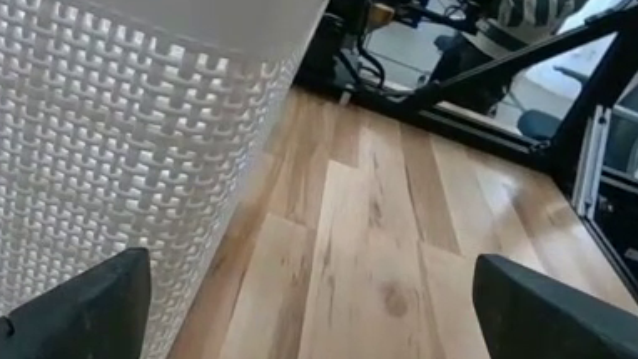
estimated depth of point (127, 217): 14.1cm
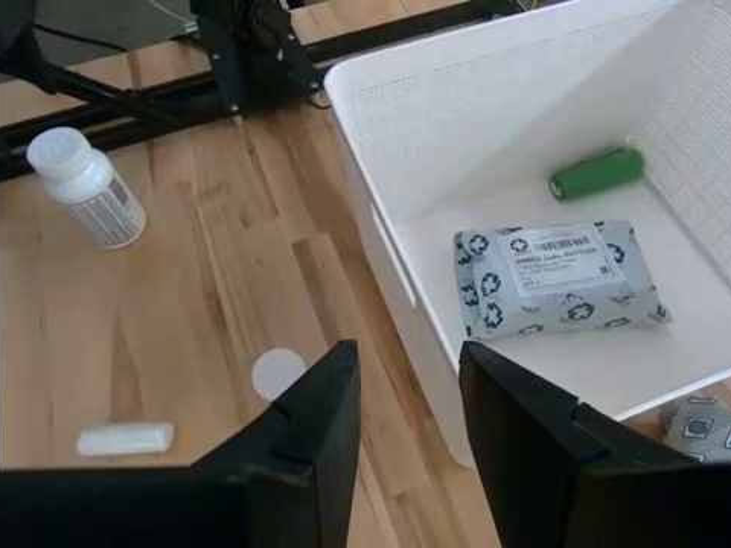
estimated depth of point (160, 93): 64.7cm
